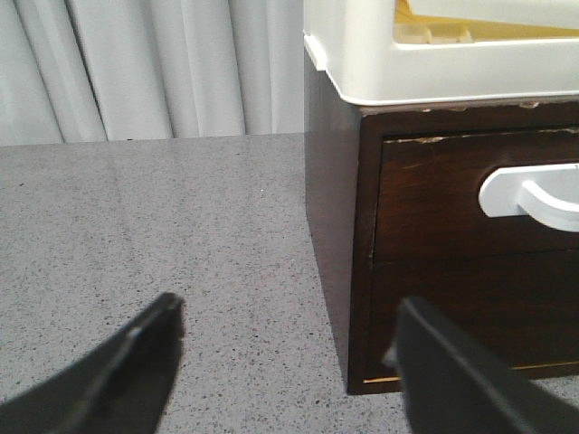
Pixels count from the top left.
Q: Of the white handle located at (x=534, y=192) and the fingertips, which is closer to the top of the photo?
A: The white handle located at (x=534, y=192)
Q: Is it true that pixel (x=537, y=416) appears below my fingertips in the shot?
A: Yes
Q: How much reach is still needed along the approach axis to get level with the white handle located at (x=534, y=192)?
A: Approx. 11.9 centimetres
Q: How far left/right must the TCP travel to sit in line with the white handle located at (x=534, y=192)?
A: Right: 12.8 centimetres
